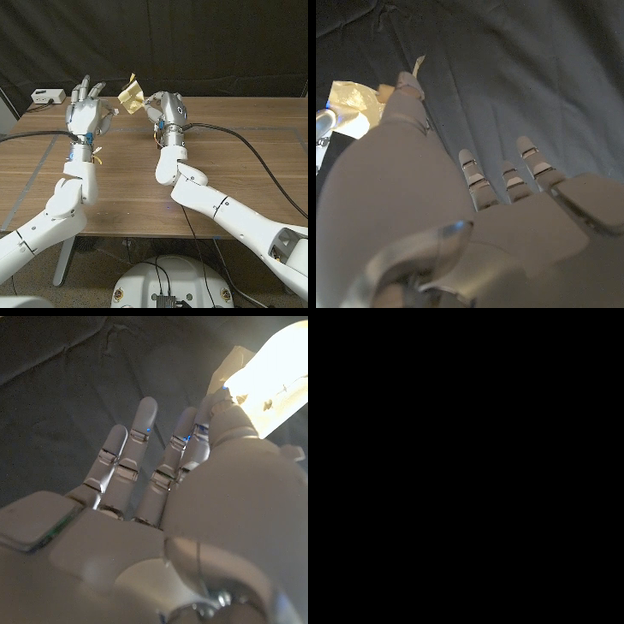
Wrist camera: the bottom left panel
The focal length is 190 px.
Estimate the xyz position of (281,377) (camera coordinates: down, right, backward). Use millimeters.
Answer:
(-54, 81, -121)

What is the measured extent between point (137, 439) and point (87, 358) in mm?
408

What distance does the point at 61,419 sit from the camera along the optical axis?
0.476 meters

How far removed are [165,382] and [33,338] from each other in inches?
11.82

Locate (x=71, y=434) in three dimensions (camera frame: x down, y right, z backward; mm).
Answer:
(-82, -208, -490)

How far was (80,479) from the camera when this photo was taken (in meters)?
0.534

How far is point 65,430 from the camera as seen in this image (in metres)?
0.484

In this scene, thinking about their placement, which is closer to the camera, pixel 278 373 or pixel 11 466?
pixel 278 373

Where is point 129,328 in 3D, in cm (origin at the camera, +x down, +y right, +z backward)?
(-30.0, -5.5, -44.9)

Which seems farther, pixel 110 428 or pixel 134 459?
pixel 110 428

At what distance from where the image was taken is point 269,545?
1.89 inches

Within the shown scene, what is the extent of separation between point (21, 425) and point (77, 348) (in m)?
0.211

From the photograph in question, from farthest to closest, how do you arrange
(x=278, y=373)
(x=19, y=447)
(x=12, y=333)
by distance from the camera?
(x=19, y=447) → (x=12, y=333) → (x=278, y=373)

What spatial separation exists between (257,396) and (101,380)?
0.417m

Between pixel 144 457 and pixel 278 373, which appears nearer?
pixel 278 373

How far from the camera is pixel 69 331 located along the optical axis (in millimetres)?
426

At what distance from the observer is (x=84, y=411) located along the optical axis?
47.8cm

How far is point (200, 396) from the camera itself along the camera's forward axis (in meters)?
0.524

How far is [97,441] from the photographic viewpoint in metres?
0.508

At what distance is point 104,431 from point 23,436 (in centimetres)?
19.2

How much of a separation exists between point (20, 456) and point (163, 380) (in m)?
0.399

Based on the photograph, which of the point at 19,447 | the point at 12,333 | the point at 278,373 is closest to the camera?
the point at 278,373

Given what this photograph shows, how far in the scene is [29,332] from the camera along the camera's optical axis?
1.354 feet
